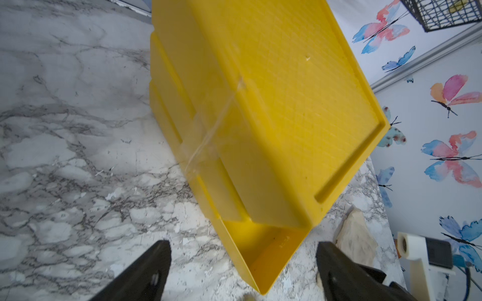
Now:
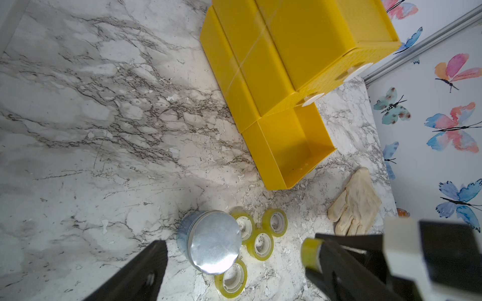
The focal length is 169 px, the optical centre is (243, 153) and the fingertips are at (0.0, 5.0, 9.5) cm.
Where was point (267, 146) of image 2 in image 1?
[233, 245]
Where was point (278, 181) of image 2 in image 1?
[251, 282]
